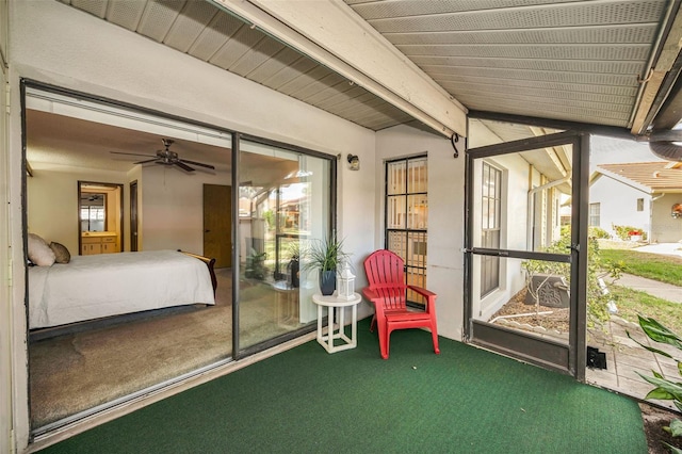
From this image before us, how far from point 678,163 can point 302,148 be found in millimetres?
3473

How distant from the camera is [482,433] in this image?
173cm

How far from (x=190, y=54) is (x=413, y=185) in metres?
2.73

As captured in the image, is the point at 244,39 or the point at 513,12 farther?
the point at 244,39

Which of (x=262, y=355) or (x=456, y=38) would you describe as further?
(x=262, y=355)

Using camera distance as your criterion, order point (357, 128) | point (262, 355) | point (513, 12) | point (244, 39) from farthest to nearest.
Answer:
point (357, 128)
point (262, 355)
point (244, 39)
point (513, 12)

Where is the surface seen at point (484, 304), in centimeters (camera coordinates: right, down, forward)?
(161, 87, 311)

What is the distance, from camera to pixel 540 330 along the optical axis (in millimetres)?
2719

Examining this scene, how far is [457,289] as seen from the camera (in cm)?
313

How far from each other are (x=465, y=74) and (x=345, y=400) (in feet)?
8.51

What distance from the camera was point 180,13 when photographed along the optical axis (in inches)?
67.4

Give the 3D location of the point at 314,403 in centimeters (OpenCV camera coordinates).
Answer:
(-19, 127, 200)

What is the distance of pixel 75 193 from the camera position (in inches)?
247

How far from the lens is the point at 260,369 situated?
2.46 meters

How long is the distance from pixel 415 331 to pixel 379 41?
9.82ft

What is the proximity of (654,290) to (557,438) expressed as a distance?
7.74 ft

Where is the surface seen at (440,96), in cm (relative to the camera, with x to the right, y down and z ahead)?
(91, -119, 253)

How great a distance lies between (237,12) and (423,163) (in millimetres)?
2821

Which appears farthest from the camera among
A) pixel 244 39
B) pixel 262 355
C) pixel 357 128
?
pixel 357 128

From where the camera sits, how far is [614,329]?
307 centimetres

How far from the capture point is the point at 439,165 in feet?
10.7

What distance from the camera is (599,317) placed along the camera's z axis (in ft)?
8.68

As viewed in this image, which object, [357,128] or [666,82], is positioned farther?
[357,128]
